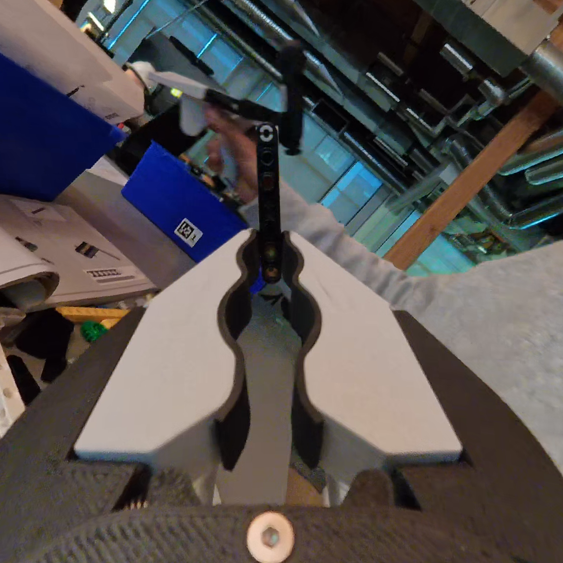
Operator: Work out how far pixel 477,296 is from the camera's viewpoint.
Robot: Around 41.4cm
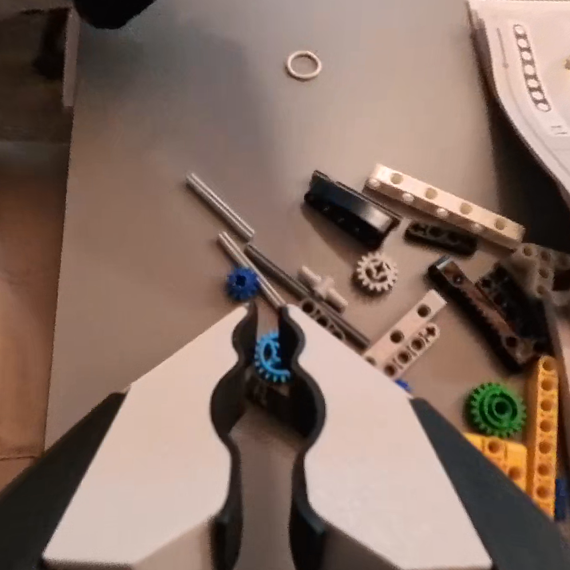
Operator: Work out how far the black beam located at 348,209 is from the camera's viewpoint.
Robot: Around 19.5cm
